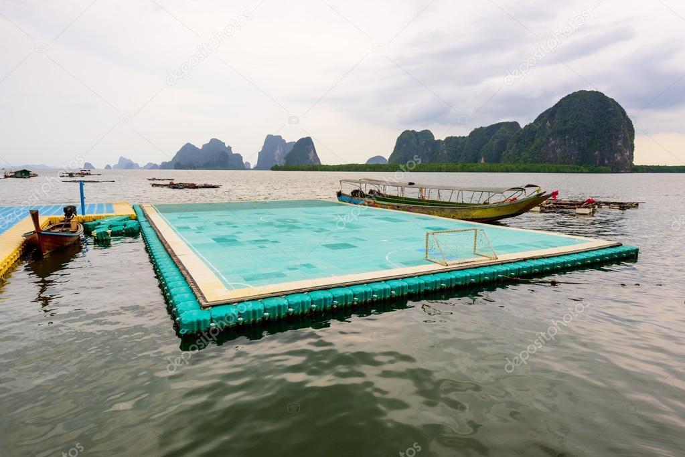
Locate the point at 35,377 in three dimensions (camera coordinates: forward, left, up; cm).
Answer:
(983, 805, -389)

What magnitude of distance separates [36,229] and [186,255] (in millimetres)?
10982

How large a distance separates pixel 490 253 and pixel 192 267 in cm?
1545

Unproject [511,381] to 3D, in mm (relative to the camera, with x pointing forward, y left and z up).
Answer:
(9984, -4488, -4061)

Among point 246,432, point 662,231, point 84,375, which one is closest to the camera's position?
point 246,432

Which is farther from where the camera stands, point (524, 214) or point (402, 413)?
point (524, 214)

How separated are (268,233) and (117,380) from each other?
1634 cm

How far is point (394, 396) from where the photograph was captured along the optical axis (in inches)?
362

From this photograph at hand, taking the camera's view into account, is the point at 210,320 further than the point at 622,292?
No

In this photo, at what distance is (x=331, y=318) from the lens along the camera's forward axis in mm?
13867

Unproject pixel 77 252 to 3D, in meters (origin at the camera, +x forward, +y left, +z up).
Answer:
(24.45, 17.27, -1.57)

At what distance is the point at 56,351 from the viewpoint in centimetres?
1114

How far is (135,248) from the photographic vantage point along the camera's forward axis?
2597 centimetres

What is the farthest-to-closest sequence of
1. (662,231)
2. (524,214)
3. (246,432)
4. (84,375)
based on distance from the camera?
(524,214)
(662,231)
(84,375)
(246,432)

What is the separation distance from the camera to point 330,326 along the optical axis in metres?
13.2

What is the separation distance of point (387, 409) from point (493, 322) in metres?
6.79

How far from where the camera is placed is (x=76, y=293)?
16422 millimetres

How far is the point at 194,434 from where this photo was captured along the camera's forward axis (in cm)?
779

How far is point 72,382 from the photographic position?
9578 millimetres

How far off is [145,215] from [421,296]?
29.4 metres

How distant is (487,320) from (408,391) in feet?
19.1

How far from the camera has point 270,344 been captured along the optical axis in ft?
39.0
